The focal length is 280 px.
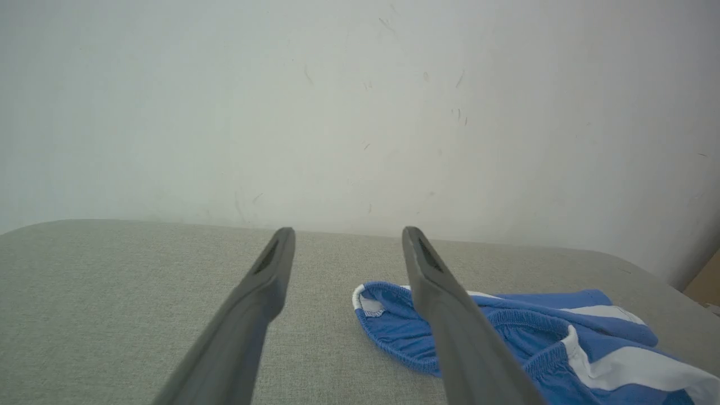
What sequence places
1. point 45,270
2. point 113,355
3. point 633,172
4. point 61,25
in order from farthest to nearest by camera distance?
point 633,172
point 61,25
point 45,270
point 113,355

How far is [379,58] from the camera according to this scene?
472 millimetres

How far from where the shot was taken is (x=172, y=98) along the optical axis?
455 mm

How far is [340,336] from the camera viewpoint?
0.253m

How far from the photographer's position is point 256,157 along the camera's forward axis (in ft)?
1.689

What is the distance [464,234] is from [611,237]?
433 millimetres

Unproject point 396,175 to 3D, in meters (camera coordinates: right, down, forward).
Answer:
(0.077, -0.042, 0.565)

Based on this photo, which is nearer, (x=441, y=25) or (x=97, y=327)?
(x=97, y=327)

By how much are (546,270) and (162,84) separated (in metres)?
0.686

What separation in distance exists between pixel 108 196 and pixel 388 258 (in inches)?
20.66

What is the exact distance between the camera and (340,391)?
0.208 meters

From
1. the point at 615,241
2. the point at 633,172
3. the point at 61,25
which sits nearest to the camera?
the point at 61,25

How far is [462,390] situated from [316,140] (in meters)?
0.490

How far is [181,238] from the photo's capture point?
1.221 feet

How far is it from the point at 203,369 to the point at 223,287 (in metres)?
0.267

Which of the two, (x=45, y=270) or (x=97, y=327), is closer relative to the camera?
(x=97, y=327)

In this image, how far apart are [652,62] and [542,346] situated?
661mm

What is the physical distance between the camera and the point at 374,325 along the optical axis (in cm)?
26.1

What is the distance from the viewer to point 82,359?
0.199 m

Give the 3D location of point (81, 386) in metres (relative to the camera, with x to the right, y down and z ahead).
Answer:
(-0.192, 0.132, 0.182)

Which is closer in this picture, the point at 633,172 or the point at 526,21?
the point at 526,21

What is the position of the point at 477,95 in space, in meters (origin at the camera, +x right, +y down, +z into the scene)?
(0.221, -0.186, 0.517)

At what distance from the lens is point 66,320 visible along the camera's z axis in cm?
22.6
